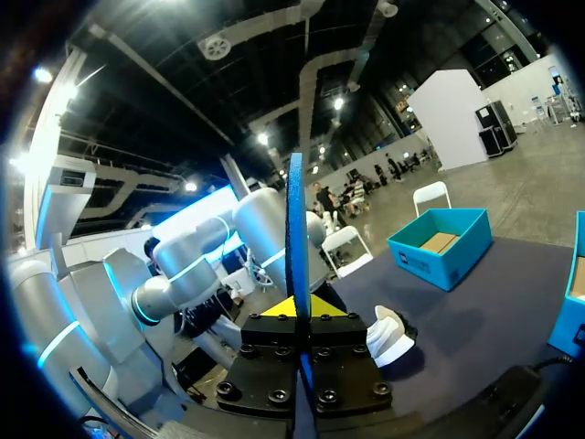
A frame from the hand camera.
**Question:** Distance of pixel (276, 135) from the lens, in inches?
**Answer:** Somewhere near 254.9 in.

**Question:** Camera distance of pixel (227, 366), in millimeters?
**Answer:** It's about 1359 mm away.

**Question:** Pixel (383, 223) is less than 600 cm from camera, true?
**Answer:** Yes.

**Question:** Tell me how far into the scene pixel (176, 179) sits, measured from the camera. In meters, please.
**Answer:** 5.271 m from the camera.

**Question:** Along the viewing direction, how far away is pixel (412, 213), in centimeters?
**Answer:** Roughly 356.6 cm from the viewpoint.

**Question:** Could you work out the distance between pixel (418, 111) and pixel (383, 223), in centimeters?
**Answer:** Close to 401.4 cm.

